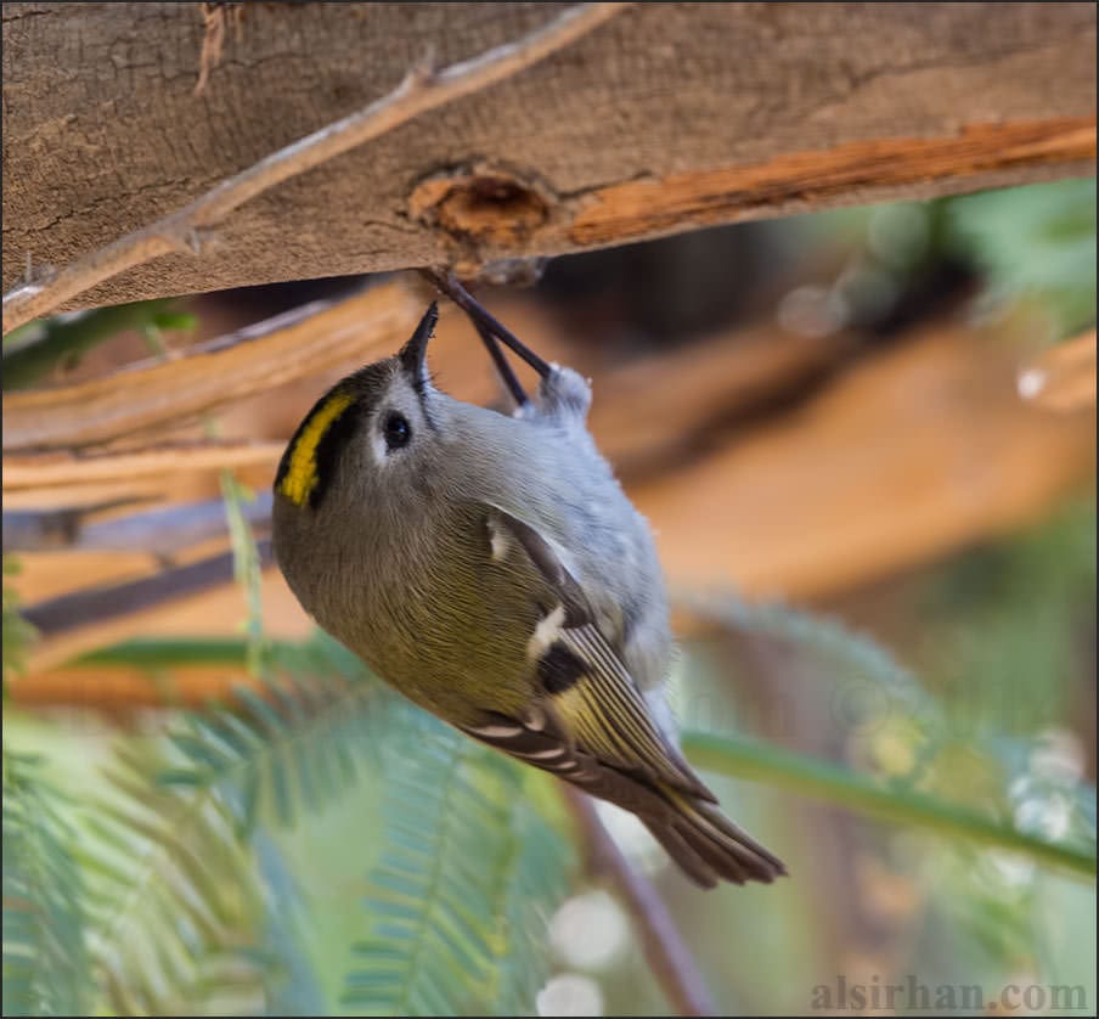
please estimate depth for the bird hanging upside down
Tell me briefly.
Roughly 26.2 cm.
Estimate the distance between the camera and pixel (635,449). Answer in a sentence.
I'd say 38.8 cm.
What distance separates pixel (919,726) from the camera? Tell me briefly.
Close to 29.6 cm.
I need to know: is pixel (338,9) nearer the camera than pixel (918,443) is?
yes
